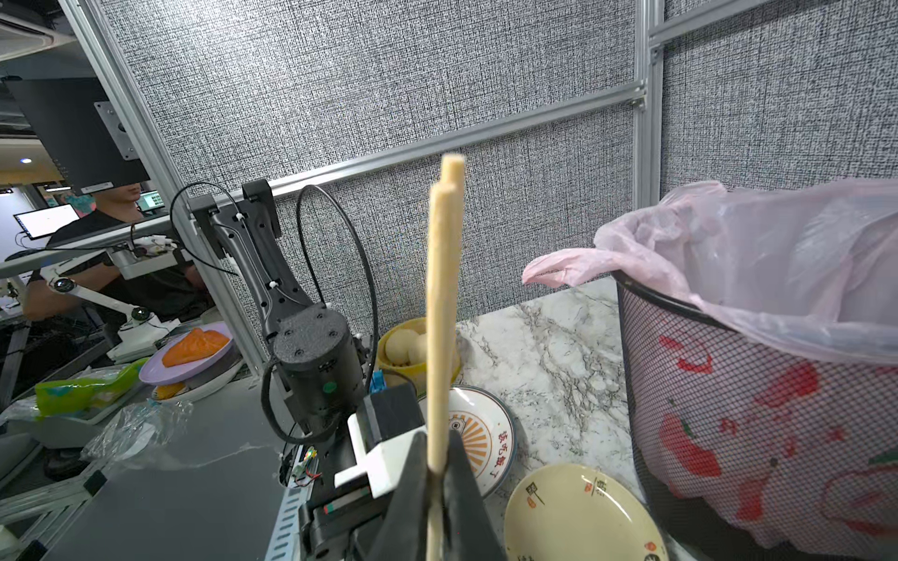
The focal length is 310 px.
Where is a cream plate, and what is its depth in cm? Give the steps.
Pixel: (575, 517)
Edge pixels: (505, 512), (647, 512)
Size in pixels = 647 - 505 = 142 px
True size ~ 14.7 cm
Distance = focal length * true size / size in pixels = 310 * 14.7 / 142 = 32.1 cm
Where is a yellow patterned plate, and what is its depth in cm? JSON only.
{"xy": [478, 413], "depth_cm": 50.6}
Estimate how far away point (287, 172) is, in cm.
67.1
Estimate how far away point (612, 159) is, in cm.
76.8
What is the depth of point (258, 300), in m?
0.334
